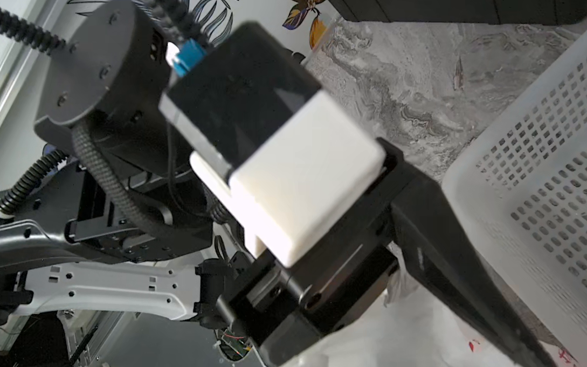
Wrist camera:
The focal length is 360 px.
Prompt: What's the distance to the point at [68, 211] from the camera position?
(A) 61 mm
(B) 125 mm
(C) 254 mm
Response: (C)

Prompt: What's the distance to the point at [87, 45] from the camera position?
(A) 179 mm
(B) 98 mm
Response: (A)

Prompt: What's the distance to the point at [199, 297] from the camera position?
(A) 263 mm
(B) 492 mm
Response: (B)

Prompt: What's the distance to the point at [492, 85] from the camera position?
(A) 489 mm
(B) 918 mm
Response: (A)

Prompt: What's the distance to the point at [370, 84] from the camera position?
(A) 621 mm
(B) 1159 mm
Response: (A)

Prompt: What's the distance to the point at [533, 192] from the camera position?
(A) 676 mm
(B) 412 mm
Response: (B)

